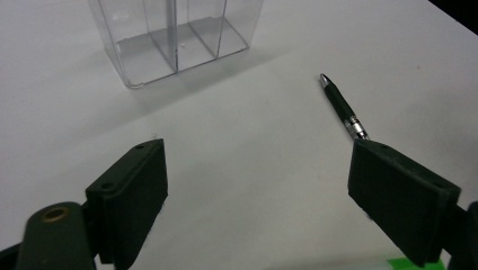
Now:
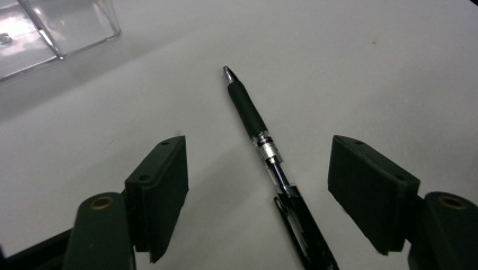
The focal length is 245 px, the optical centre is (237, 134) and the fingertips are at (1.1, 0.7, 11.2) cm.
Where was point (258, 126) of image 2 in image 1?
[349, 112]
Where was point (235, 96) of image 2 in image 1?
[330, 93]
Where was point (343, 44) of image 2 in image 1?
[396, 66]
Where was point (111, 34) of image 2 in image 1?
[244, 47]
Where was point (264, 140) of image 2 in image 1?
[354, 121]
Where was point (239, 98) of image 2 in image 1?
[334, 94]
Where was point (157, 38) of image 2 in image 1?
[273, 52]
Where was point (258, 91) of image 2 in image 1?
[344, 92]
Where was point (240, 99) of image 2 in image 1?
[335, 95]
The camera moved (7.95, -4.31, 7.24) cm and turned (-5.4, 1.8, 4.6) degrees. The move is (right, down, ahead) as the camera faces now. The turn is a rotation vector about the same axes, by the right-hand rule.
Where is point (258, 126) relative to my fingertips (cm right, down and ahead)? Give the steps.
Match in image 1: (349, 112)
Lens distortion: small
With the camera's turn undone = (349, 112) rotated by (5.4, -1.8, -4.6) degrees = (338, 80)
Shift in x = 338 − 258 = 80 px
Pixels from centre = 338 − 237 = 101 px
Depth = (focal length × move right − pixels from centre × move ahead) / shift = (245 × 7.95 − 101 × 7.24) / 80 = (1947.75 − 731.24) / 80 = 1216.51 / 80 = 15.2 cm
Right of the camera = (x − centre x) × depth / focal length = (258 − 237) × 15.2 / 245 = 1.3 cm
Down from the camera = (y − centre y) × depth / focal length = (126 − 134) × 15.2 / 245 = -0.5 cm
Offset = (right, down, depth) − fingertips = (1.3, -0.5, 15.2) − (1.1, 0.7, 11.2) = (0.2, -1.2, 4.0) cm
If I closed now, would that point be between the fingertips? no
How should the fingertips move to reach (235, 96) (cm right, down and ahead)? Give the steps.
Match in image 1: (330, 93)
Lens distortion: small
With the camera's turn undone = (330, 93) rotated by (5.4, -1.8, -4.6) degrees = (319, 62)
Shift in x = 319 − 235 = 84 px
Pixels from centre = 319 − 237 = 82 px
Depth = (focal length × move right − pixels from centre × move ahead) / shift = (245 × 7.95 − 82 × 7.24) / 84 = (1947.75 − 593.68) / 84 = 1354.07 / 84 = 16.1 cm
Right of the camera = (x − centre x) × depth / focal length = (235 − 237) × 16.1 / 245 = -0.1 cm
Down from the camera = (y − centre y) × depth / focal length = (96 − 134) × 16.1 / 245 = -2.5 cm
Offset = (right, down, depth) − fingertips = (-0.1, -2.5, 16.1) − (1.1, 0.7, 11.2) = (-1.2, -3.2, 4.9) cm
If I closed now, would that point be between the fingertips? no
